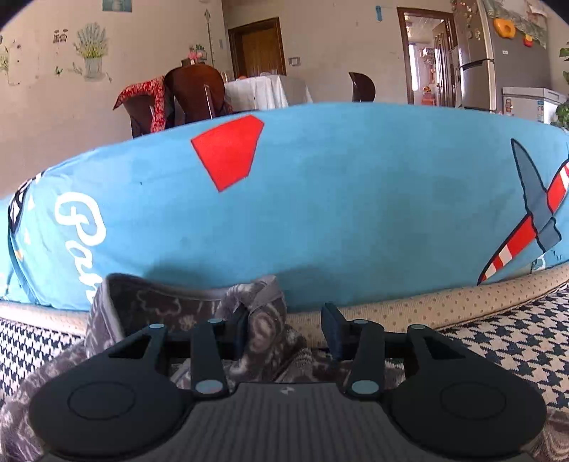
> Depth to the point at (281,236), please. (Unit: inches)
8in.
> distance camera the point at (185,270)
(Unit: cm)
22cm.
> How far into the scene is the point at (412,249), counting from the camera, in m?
0.20m.
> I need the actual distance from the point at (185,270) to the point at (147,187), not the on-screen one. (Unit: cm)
8cm.
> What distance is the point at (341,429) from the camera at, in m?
0.04m.
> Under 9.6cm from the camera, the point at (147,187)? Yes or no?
No.
